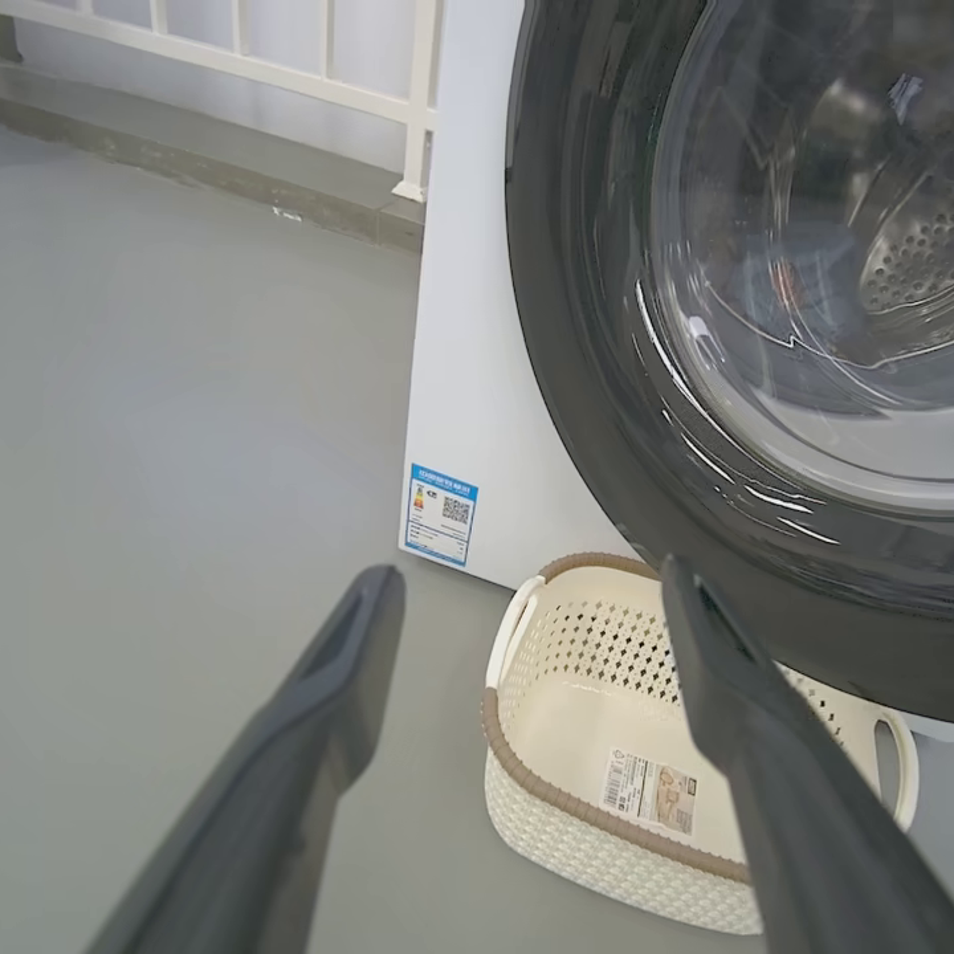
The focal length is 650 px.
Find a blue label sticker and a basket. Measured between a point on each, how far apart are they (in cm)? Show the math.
Blue label sticker: at (439, 494), depth ≈ 58.6 cm
Basket: at (627, 830), depth ≈ 35.4 cm
Difference across the image ≈ 22.4 cm
Depth difference = 58.6 − 35.4 = 23.2 cm
Total distance = √(difference across the image² + depth difference²) = √(22.4² + 23.2²) = 32.2 cm
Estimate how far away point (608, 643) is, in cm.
57.0
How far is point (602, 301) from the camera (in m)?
0.42
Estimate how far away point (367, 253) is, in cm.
114.8
